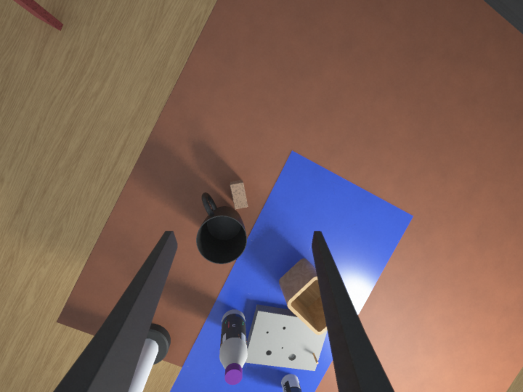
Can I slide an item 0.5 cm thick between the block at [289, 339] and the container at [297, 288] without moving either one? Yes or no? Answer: Yes.
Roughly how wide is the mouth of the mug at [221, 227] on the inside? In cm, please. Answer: 8.4
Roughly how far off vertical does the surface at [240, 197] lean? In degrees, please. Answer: 90
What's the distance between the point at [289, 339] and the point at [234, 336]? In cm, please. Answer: 15.7
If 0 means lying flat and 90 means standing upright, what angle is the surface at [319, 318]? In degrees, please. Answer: 90
